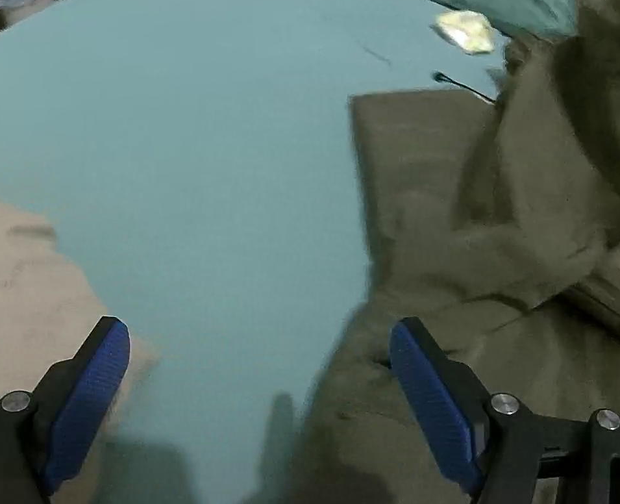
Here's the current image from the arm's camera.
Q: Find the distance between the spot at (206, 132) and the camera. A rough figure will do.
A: Maybe 28 cm.
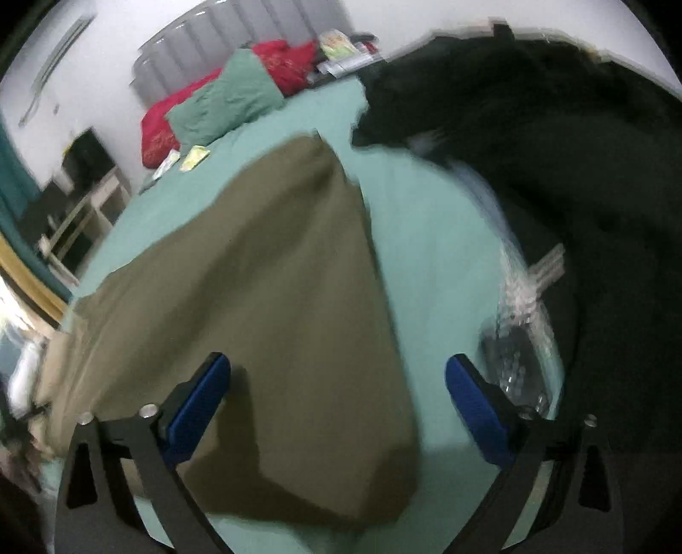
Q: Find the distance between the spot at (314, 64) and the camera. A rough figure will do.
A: Maybe 90 cm.
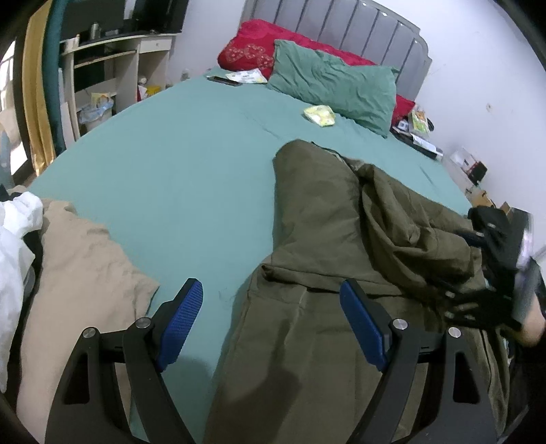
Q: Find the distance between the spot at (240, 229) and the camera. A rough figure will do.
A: Maybe 26 cm.
